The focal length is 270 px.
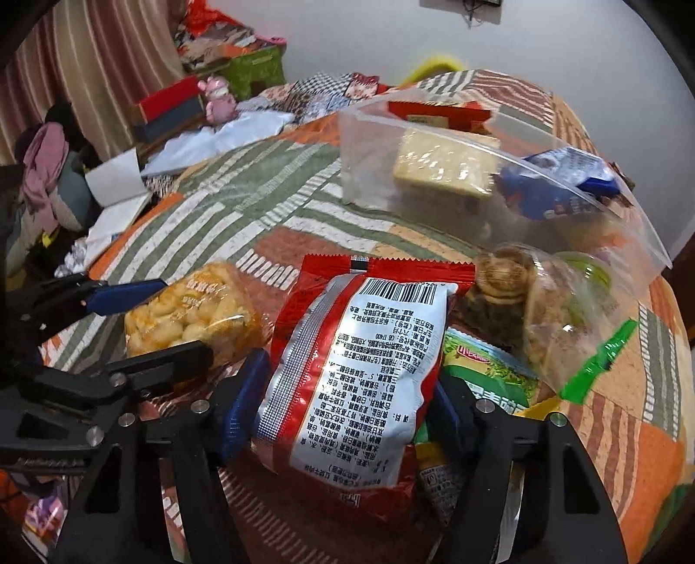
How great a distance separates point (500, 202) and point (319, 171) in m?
0.165

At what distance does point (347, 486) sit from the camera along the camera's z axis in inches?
2.67

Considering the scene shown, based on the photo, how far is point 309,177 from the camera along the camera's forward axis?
9.25 inches

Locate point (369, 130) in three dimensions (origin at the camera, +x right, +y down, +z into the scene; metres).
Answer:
(0.019, -0.102, 0.151)

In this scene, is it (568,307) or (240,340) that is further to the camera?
(240,340)

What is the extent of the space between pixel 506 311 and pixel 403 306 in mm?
55

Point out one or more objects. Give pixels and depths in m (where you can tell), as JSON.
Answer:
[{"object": "clear plastic bin", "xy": [361, 165]}, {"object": "blue packet", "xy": [560, 191], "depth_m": 0.108}, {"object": "green tie", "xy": [599, 363]}, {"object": "green packet", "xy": [487, 373], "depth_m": 0.103}, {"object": "red noodle-style packet", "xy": [356, 382], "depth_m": 0.082}, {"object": "pale cracker block", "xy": [443, 165], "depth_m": 0.147}]

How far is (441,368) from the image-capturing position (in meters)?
0.094

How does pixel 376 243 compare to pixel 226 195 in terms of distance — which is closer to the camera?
pixel 376 243

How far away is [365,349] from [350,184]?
0.145 metres

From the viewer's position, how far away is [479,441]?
0.060 meters

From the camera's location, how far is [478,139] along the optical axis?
153 mm

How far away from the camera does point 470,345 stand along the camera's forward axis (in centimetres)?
11.7

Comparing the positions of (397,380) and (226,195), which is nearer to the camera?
(397,380)

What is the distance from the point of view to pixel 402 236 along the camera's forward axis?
177 millimetres

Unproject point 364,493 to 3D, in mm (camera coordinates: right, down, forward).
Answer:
(8, 66, 67)

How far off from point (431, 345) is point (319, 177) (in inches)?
7.75

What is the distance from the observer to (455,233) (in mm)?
177
